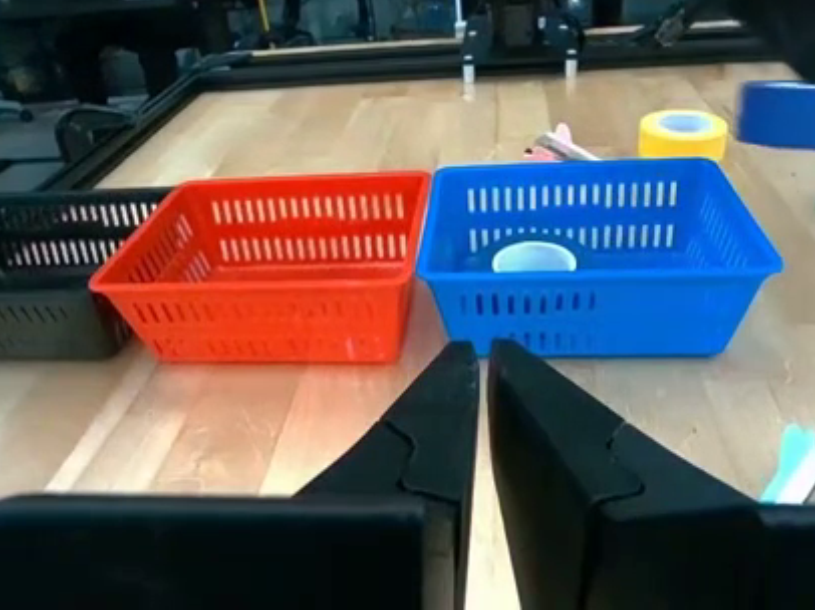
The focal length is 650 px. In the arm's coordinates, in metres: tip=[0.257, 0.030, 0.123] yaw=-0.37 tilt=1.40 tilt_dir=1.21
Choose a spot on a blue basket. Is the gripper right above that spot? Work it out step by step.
Blue basket: pixel (603, 249)
Where the gripper would land: below the image
Offset right in the image ≈ 0.090 m
Offset up in the image ≈ 0.249 m
Image right, in the arm's axes = (cos(yaw), sin(yaw)) = (cos(-0.37), sin(-0.37)) = (0.932, -0.362)
Image up, in the arm's axes = (-sin(yaw), cos(yaw)) = (0.362, 0.932)
Move = offset right * image right + offset up * image up = 0.090 * (0.932, -0.362) + 0.249 * (0.362, 0.932) = (0.174, 0.199) m
Goal = tip + move = (0.257, 0.030) + (0.174, 0.199) = (0.431, 0.229) m
Length of the move = sqrt(0.174^2 + 0.199^2) = 0.264 m
Lined up (within 0.02 m)? 0.264 >= 0.02, so no
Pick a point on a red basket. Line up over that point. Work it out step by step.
Red basket: pixel (280, 259)
Where the gripper would land: below the image
Offset right in the image ≈ -0.106 m
Offset up in the image ≈ 0.265 m
Image right, in the arm's axes = (cos(yaw), sin(yaw)) = (cos(-0.37), sin(-0.37)) = (0.932, -0.362)
Image up, in the arm's axes = (-sin(yaw), cos(yaw)) = (0.362, 0.932)
Move = offset right * image right + offset up * image up = -0.106 * (0.932, -0.362) + 0.265 * (0.362, 0.932) = (-0.003, 0.285) m
Goal = tip + move = (0.257, 0.030) + (-0.003, 0.285) = (0.254, 0.315) m
Length of the move = sqrt((-0.003)^2 + 0.285^2) = 0.285 m
Lined up already (within 0.02 m)? 0.285 >= 0.02, so no
